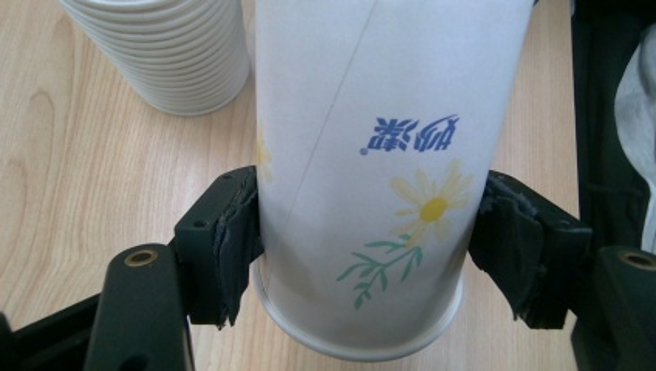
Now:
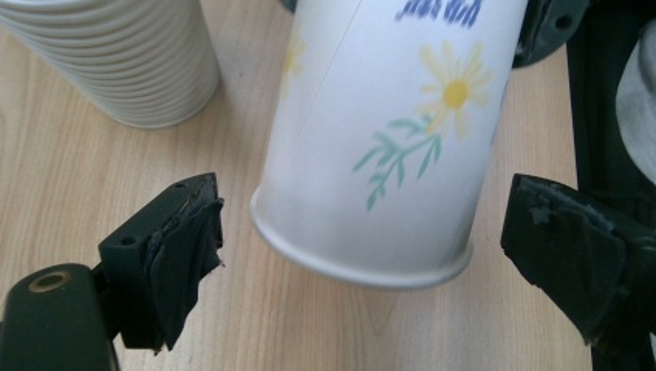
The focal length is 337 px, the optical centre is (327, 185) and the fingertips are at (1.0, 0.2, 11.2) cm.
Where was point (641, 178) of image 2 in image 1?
[634, 174]
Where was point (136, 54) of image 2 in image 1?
[186, 50]
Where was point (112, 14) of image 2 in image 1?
[175, 14]
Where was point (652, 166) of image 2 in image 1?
[644, 163]
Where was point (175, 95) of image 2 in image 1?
[212, 86]
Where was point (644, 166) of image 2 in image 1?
[637, 163]
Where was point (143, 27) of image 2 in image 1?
[197, 25]
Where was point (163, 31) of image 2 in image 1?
[212, 29]
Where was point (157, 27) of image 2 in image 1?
[208, 25]
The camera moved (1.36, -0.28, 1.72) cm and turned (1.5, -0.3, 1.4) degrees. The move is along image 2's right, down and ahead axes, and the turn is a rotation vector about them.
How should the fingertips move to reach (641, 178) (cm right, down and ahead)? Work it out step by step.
Match in image 1: (634, 174)
Lens distortion: small
Without the rotation = (634, 174) rotated by (-1.5, 0.3, -1.4) degrees = (637, 175)
Parallax in x = 637 - 641 = -4 px, too small to triangulate
Depth ≈ 21.4 cm
Right of the camera ≈ 20.1 cm
Down from the camera ≈ -0.5 cm
From the fingertips = (right, down, depth) - fingertips = (20.1, -0.5, 21.4) - (1.0, 0.2, 11.2) = (19.1, -0.7, 10.2) cm
Between the fingers? no
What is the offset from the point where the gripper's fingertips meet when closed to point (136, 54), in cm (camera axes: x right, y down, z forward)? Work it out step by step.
Match in image 1: (186, 50)
Lens distortion: small
Without the rotation = (186, 50) rotated by (-1.5, 0.3, -1.4) degrees = (186, 64)
Parallax in x = 186 - 136 = 50 px
Pixels from centre = 186 - 327 = -141 px
Depth = (focal length · move right - pixels from centre · move ahead) / parallax = (337 · 1.36 - (-141) · 1.72) / 50 = (458.32 - (-242.52)) / 50 = 700.84 / 50 = 14.0 cm
Right of the camera = (x - centre x) · depth / focal length = (136 - 327) · 14.0 / 337 = -7.9 cm
Down from the camera = (y - centre y) · depth / focal length = (54 - 185) · 14.0 / 337 = -5.4 cm
From the fingertips = (right, down, depth) - fingertips = (-7.9, -5.4, 14.0) - (1.0, 0.2, 11.2) = (-8.9, -5.6, 2.8) cm
Between the fingers? no
